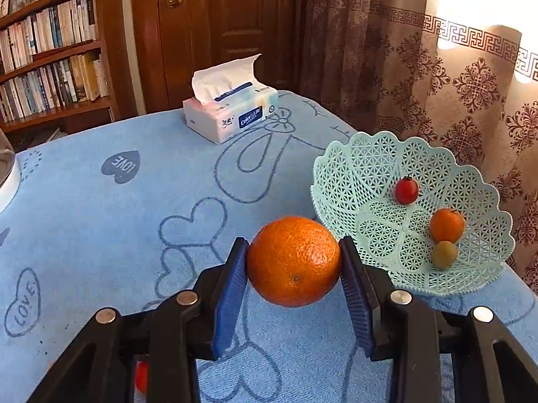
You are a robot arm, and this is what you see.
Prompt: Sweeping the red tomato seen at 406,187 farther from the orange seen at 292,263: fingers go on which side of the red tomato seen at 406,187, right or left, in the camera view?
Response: left

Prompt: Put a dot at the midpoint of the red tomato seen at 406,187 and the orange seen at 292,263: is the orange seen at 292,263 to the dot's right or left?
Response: left

